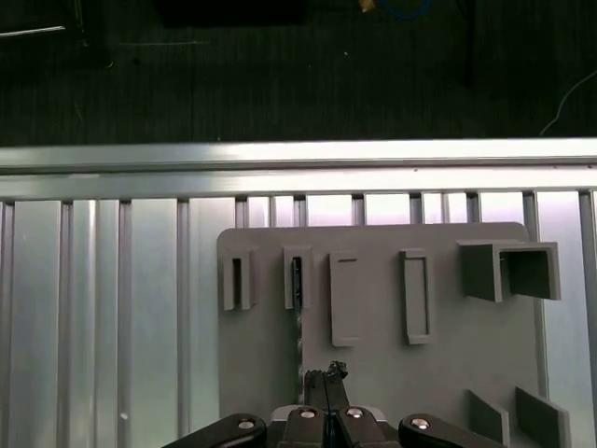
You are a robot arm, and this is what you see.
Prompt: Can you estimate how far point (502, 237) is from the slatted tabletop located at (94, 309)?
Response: 27.8 cm

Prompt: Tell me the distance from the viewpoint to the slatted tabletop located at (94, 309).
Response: 24.6 cm

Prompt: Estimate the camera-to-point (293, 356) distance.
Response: 23.9 cm

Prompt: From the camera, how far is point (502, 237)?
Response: 24.8 cm

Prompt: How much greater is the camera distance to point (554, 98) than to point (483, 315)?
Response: 86.7 cm

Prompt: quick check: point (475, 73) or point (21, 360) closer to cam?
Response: point (21, 360)

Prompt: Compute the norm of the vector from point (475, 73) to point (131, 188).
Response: 116.1 cm

